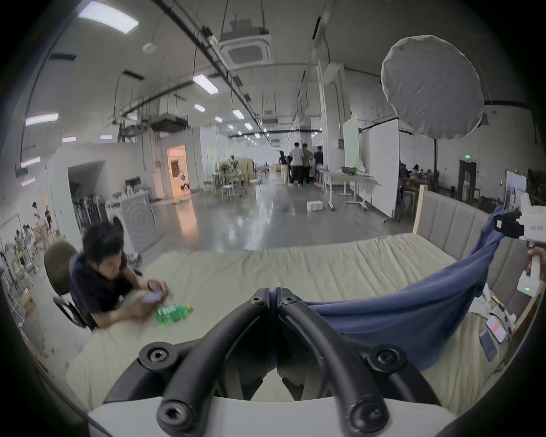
How far off is the spot at pixel (324, 210) from whoever took this picture?
Answer: 11.1 feet
Where along the depth axis is the spot at pixel (313, 189), counting from the camera?
Answer: 18.1 feet
what is distance of the spot at pixel (279, 274) to the camera
Answer: 2.5 feet
